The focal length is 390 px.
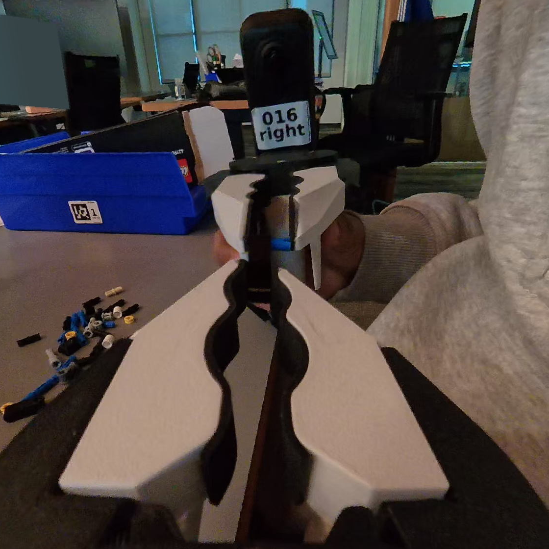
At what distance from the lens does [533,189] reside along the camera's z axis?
13.6cm

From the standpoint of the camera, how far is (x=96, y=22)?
5.164m

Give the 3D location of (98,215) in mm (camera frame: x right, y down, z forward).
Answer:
(-227, -72, 510)

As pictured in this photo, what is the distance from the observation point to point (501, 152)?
6.28 inches

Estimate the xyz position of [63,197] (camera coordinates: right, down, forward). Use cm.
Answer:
(-26.8, -9.5, 50.3)

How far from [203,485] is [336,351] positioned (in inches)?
1.63

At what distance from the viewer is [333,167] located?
233 millimetres

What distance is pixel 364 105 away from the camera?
2390 millimetres

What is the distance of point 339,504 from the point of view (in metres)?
0.066

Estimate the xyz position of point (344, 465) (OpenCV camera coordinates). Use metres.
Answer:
(0.012, 0.033, 0.065)

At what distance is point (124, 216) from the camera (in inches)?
19.81

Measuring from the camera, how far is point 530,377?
0.481ft

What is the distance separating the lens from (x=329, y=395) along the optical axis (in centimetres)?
7.9
